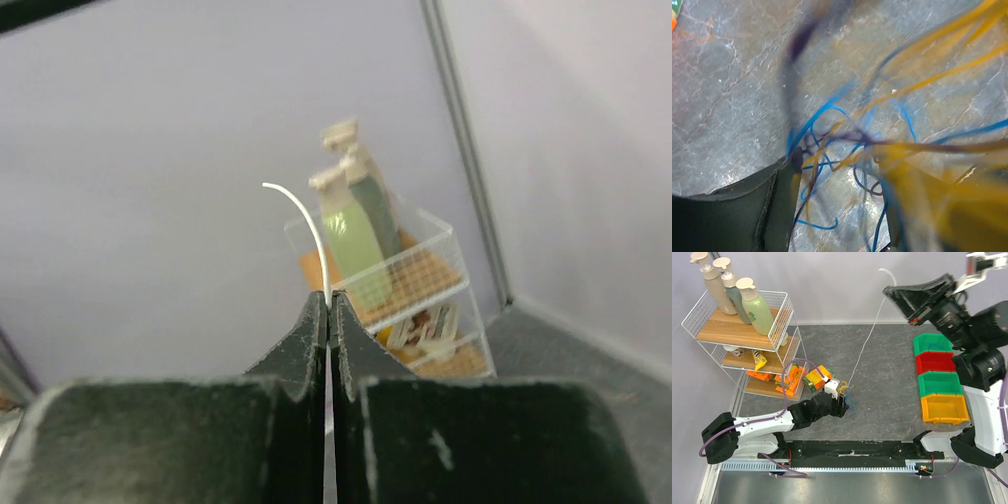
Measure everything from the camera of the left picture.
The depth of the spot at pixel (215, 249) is 31.2 inches.
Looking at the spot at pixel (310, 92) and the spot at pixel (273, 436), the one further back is the spot at pixel (310, 92).
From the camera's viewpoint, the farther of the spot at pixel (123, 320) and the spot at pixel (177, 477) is the spot at pixel (123, 320).
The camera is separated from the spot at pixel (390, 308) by 20.9 inches.
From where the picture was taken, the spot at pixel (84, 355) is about 29.7 inches away.
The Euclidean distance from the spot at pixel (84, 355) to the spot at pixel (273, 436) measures 34.2 inches.
